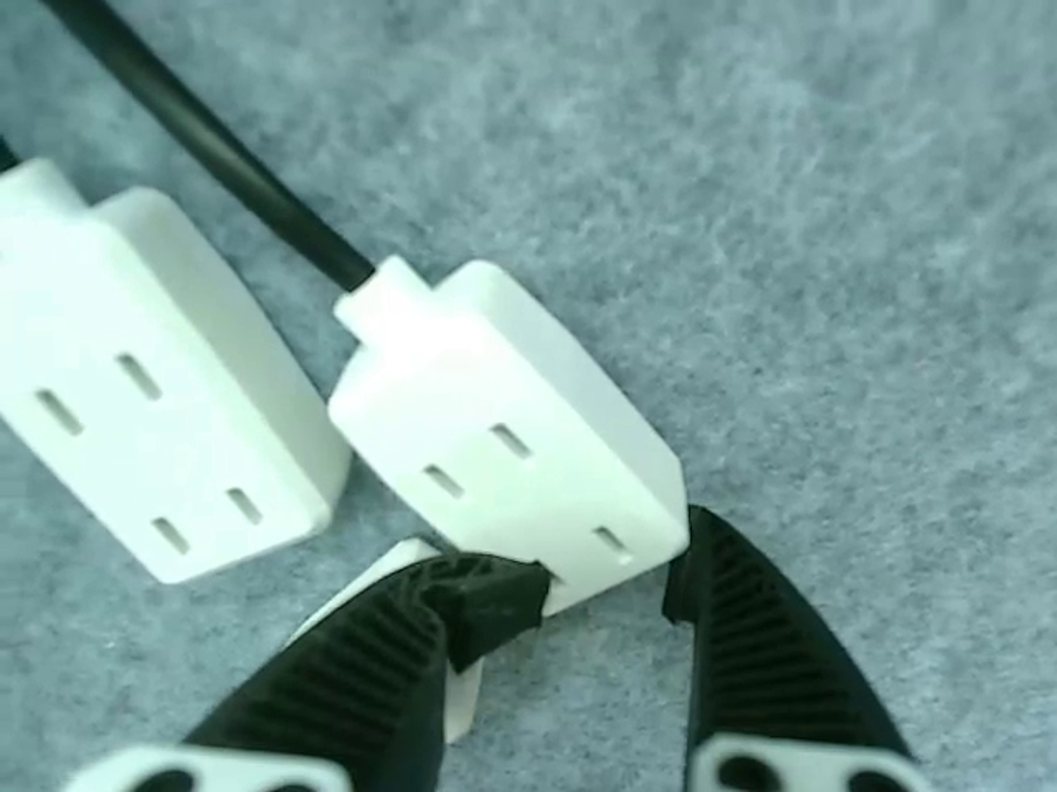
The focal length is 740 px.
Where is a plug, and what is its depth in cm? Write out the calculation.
Pixel: (474, 405)
Edge pixels: (365, 284), (631, 577)
Size in the image = √((631 − 365)² + (577 − 284)²) = 396 px
Actual size ≈ 7.0 cm
Depth = focal length × actual size ÷ size in the image = 740 × 7.0 ÷ 396 = 13.1 cm
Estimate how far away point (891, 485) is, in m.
0.171
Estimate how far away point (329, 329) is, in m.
0.151
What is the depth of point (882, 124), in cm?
13.5
